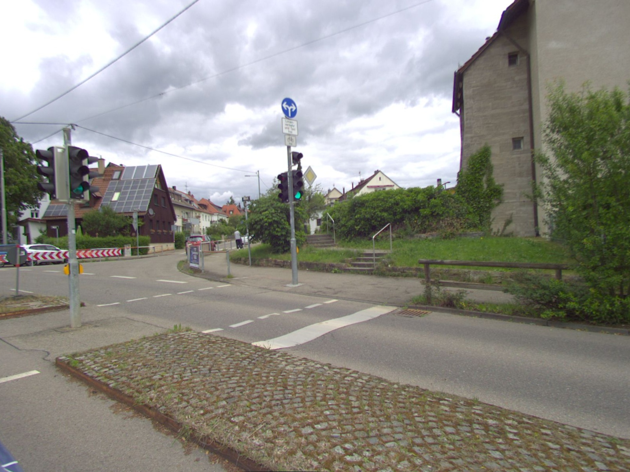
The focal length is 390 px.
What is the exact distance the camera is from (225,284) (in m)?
12.3

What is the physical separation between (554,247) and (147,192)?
3693 cm

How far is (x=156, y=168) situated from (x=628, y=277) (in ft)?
141

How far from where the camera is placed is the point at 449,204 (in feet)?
51.5

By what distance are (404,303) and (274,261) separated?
782cm

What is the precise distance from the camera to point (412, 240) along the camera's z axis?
15.3 m

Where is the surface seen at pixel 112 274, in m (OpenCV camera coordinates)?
(-9.16, 1.70, 17.16)

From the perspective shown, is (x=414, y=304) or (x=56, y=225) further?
(x=56, y=225)

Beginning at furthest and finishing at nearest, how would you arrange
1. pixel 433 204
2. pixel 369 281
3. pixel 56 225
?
pixel 56 225 → pixel 433 204 → pixel 369 281

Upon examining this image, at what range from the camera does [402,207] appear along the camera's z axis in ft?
51.7

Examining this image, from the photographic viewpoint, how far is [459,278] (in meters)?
10.7

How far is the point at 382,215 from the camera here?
1592cm

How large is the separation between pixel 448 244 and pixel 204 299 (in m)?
8.76

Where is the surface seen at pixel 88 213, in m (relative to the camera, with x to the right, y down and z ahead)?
(-20.35, -1.95, 33.99)

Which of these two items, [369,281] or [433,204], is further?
[433,204]

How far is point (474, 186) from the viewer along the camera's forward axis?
52.8 feet

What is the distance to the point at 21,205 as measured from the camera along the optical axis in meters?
47.3

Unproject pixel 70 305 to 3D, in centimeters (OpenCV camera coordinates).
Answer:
(-554, 153, 855)

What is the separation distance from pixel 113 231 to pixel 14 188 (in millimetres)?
15511

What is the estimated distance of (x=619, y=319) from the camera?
609cm

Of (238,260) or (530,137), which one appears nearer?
(530,137)

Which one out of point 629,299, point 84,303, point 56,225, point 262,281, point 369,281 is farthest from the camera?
point 56,225

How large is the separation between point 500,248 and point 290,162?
698 cm
